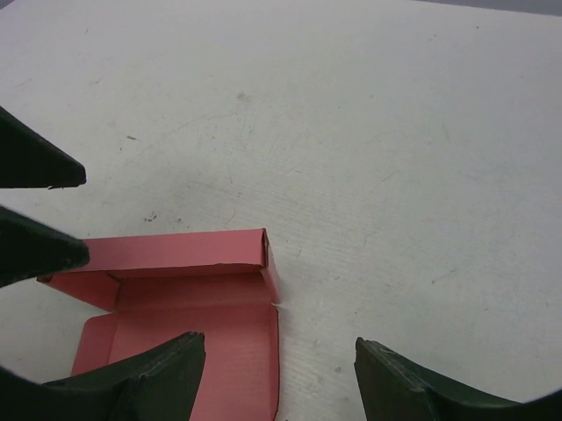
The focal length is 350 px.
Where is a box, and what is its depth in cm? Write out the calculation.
Position in the image: (164, 287)
Edge pixels: (81, 335), (278, 324)
Size in the image = √((278 - 81)² + (335 - 324)²) = 197 px
True size ≈ 14.2 cm
Depth = focal length · true size / size in the image = 350 · 14.2 / 197 = 25.2 cm
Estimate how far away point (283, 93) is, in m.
0.366
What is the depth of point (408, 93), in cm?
34.9
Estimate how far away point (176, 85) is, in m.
0.391
